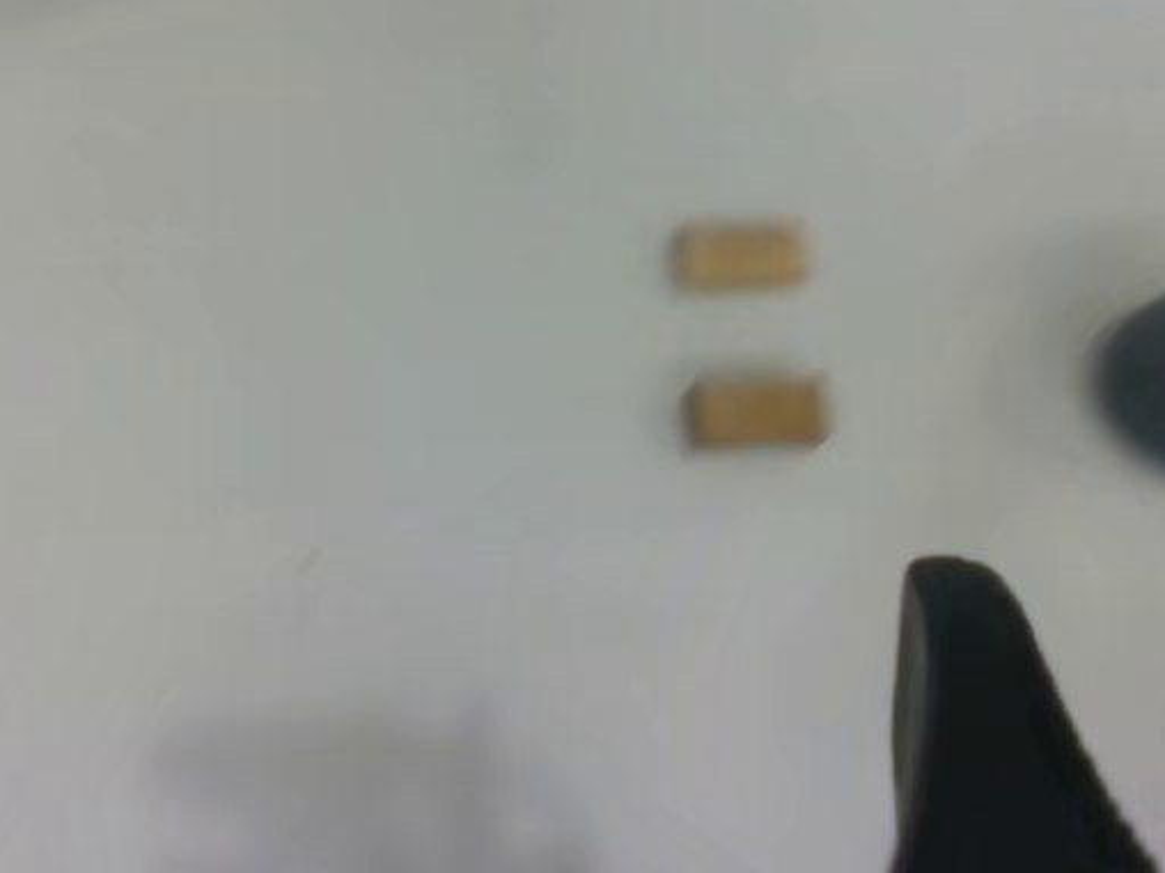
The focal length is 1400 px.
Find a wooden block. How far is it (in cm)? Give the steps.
Position in the image: (767, 409)
Opposite edges: (686, 413), (826, 413)
Size in pixels = 826 - 686 = 140 px
Actual size ≈ 6.4 cm
Distance from the camera = focal length · actual size / size in pixels = 1400 · 6.4 / 140 = 64.0 cm
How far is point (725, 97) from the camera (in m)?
0.71
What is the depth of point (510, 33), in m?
0.71
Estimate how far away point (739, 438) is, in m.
0.63
